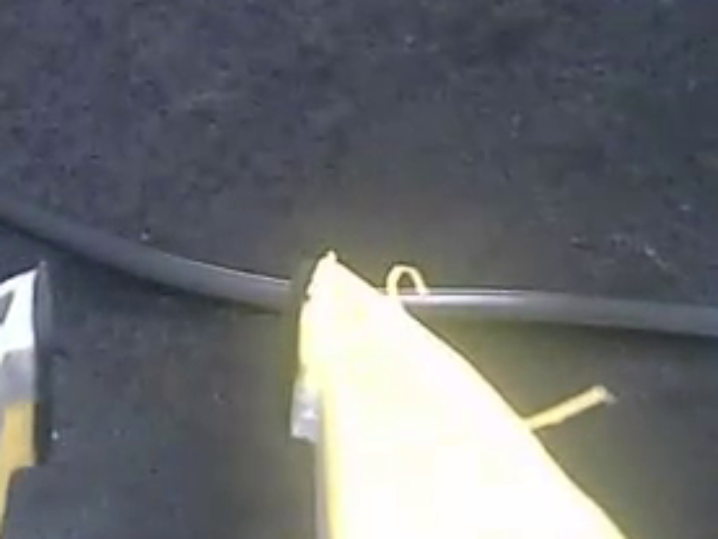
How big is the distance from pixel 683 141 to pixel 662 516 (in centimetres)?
5.6

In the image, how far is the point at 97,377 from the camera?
161 mm

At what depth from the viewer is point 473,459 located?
10.0 centimetres

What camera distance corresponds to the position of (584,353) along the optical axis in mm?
179

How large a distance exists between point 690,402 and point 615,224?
2.7 centimetres

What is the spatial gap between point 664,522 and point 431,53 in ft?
0.24

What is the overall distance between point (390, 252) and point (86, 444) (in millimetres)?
51

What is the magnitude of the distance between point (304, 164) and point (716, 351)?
0.07 m

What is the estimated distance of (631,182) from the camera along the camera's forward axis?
187 mm

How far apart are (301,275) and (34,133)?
0.04 m

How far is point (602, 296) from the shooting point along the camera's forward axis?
0.596 feet

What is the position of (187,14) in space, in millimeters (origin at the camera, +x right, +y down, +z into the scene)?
(-26, -39, 176)

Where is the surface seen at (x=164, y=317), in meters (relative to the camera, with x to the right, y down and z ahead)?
(-0.027, 0.007, 0.165)

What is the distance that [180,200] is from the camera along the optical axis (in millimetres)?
169

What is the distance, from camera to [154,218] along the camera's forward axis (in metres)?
0.17

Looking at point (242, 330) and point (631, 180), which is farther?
point (631, 180)

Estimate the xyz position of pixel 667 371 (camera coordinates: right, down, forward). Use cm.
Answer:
(4.3, 1.4, 18.1)

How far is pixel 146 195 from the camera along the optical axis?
6.60 inches

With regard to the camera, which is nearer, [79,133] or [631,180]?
[79,133]

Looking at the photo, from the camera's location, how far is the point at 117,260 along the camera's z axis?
6.42 inches
